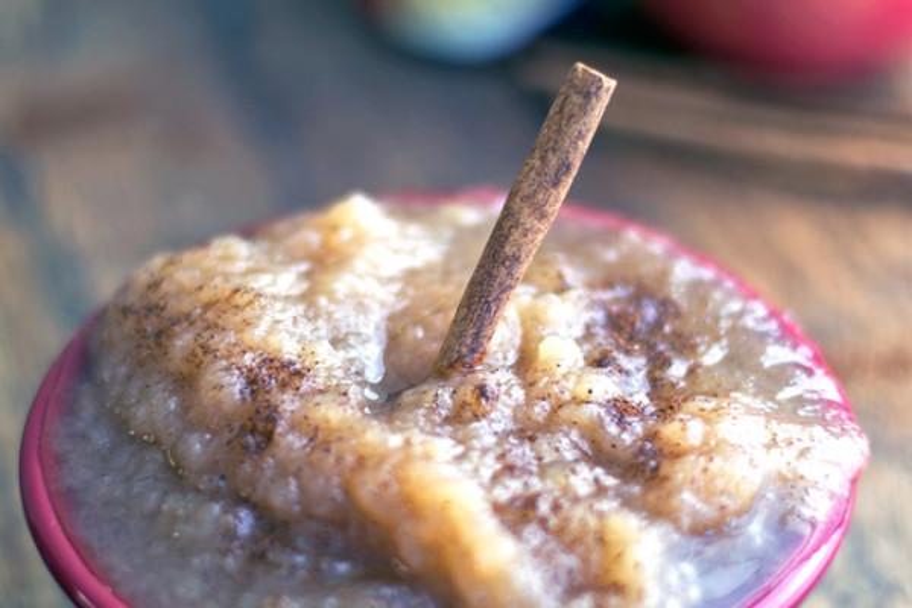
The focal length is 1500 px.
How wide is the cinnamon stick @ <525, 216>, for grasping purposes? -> 0.8 centimetres.
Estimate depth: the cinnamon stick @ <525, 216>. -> 23.1 centimetres.
